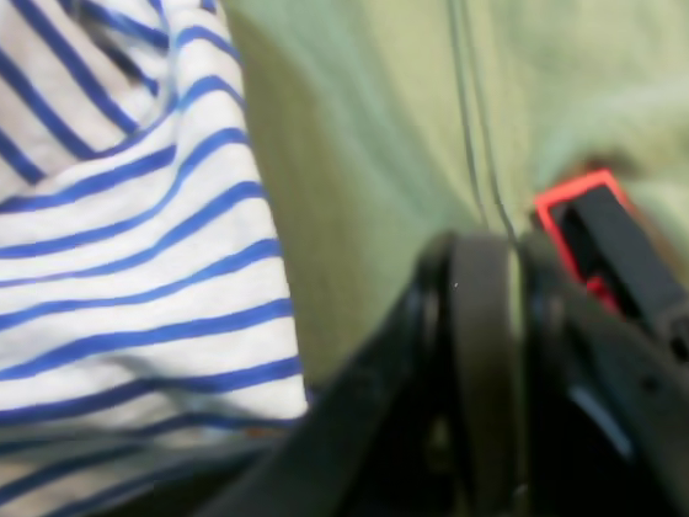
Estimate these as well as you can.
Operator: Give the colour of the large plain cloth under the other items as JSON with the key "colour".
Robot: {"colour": "green"}
Operator: Estimate how far from the lens the red clamp located at (582, 222) is. I need it in cm.
Robot: 19.9
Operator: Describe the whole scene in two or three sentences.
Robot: A piece of striped fabric lies bunched up on the left, on top of a plain cloth surface with a seam running down it. Dark, out-of-focus gripper parts fill the bottom of the view, and a small two-toned object sits at the right.
Operator: For point (580, 337) and point (236, 239), whose distance to the camera is larger?
Robot: point (236, 239)
Operator: how far between point (35, 347) and point (236, 239)
I need it in cm.
Robot: 7.4
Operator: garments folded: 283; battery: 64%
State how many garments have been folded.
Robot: 283 garments have been folded.
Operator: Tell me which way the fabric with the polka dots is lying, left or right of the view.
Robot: It's on the left, but it has stripes, not polka dots.
Operator: Along the optical axis, what's the offset from point (492, 473) to point (460, 5) (cm)?
Robot: 16.5
